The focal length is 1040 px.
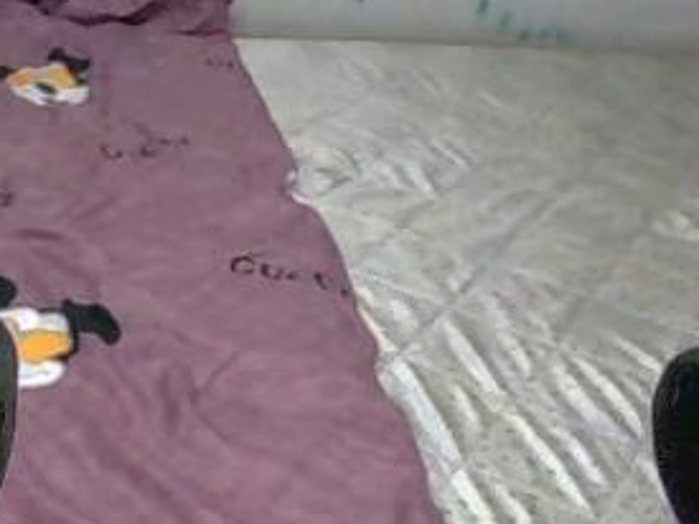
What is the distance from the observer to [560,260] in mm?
973

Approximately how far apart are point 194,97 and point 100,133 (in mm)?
146

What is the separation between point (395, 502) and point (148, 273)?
29.7cm

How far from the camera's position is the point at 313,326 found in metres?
0.772

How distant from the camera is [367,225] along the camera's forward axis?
976 millimetres

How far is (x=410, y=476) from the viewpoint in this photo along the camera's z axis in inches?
25.12

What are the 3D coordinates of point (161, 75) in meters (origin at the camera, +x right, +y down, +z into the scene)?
(-0.211, -0.207, 1.142)

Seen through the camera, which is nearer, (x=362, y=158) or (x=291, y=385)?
(x=291, y=385)

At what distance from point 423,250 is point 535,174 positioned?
24.8 cm

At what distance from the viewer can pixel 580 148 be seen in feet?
4.017

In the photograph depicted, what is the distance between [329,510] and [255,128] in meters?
0.560

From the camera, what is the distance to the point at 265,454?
63.3 centimetres

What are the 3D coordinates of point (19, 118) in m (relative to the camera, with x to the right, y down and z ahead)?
(-0.325, -0.141, 0.994)

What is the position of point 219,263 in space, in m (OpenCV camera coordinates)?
(-0.106, 0.001, 0.826)

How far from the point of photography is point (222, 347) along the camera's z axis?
2.391 feet

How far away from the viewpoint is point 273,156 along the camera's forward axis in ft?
3.343

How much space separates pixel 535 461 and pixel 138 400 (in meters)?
0.273

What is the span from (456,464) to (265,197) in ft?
1.116

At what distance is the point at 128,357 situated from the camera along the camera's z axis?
70.8 centimetres
